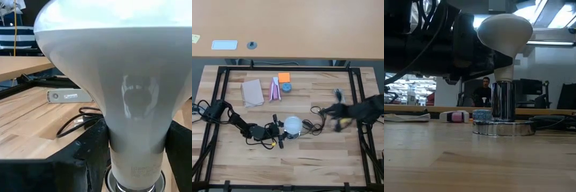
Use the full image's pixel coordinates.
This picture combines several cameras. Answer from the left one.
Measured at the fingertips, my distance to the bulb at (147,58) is 60 millimeters.
